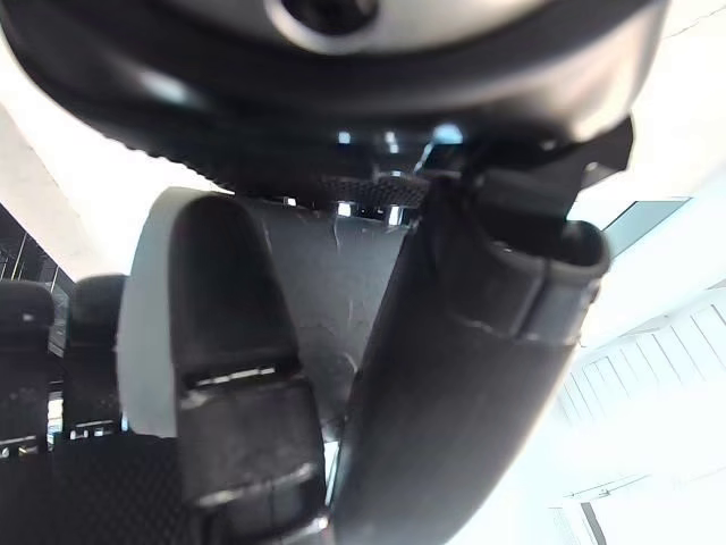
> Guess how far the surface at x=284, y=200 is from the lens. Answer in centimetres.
9.0 cm
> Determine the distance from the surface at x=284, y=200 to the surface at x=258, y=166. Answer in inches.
1.1 in
